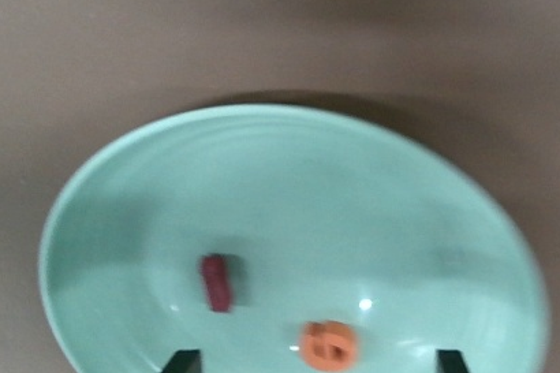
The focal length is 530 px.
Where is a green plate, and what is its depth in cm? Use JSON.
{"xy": [343, 223], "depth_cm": 20.5}
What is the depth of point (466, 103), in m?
0.18
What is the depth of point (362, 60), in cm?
17.9
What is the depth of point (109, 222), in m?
0.20
